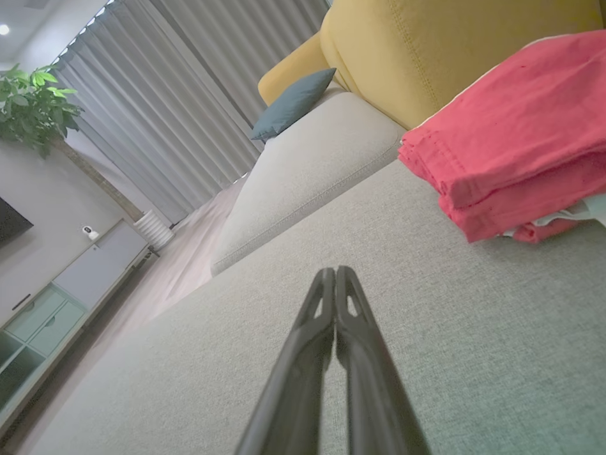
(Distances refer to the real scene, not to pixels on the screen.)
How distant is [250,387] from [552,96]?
0.282 m

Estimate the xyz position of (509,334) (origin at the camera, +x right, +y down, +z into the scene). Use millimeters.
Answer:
(108, 56, 150)

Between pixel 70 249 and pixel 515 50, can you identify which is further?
pixel 70 249

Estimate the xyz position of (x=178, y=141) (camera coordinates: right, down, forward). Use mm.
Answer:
(-1441, -994, 3894)

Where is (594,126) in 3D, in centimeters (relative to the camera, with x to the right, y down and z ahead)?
(14.8, -5.2, 14.7)

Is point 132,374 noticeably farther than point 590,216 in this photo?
Yes

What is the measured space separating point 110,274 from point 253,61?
251.8cm

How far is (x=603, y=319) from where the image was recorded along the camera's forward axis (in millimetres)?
129

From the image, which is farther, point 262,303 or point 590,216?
point 262,303

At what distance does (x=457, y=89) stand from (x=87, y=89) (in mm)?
4299

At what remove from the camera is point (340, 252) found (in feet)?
1.003

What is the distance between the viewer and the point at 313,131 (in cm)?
105.9

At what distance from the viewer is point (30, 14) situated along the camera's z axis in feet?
10.506

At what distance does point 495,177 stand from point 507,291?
65 millimetres

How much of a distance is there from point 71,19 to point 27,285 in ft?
8.824

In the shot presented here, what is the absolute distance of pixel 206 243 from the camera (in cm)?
245.6

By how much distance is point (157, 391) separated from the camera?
32.8cm

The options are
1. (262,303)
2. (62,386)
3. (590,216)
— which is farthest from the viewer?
(62,386)

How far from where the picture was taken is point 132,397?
357mm

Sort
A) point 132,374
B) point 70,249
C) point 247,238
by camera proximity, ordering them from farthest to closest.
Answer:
point 70,249 > point 247,238 > point 132,374

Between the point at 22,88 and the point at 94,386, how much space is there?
356.9 cm

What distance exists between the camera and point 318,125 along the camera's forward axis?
1.083 metres

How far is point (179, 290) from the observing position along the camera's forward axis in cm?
196.8
